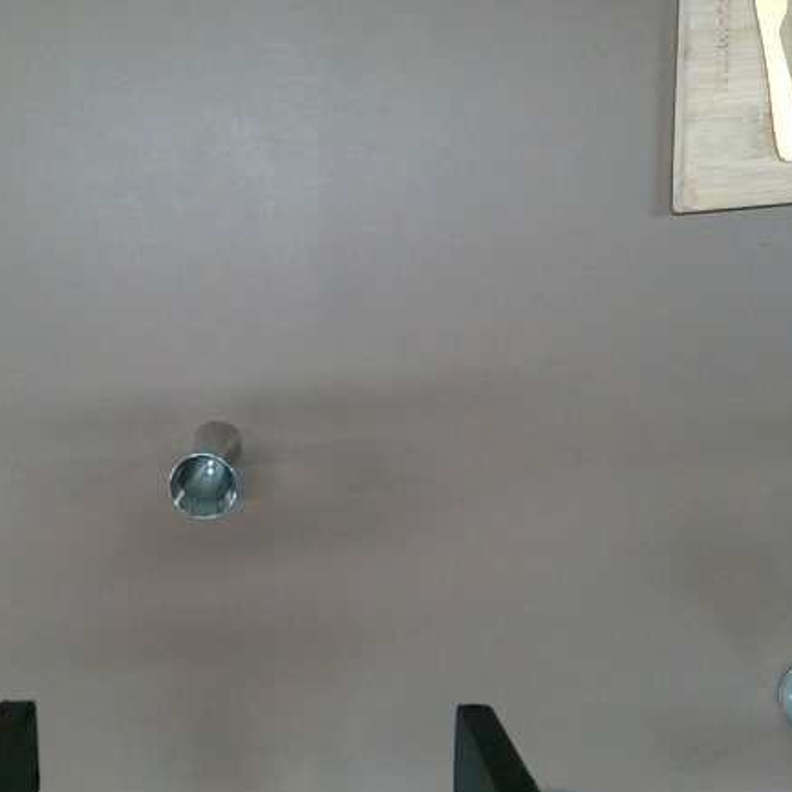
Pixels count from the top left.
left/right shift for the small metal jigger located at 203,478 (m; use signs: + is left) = 0.055
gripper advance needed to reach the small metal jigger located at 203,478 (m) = 0.347
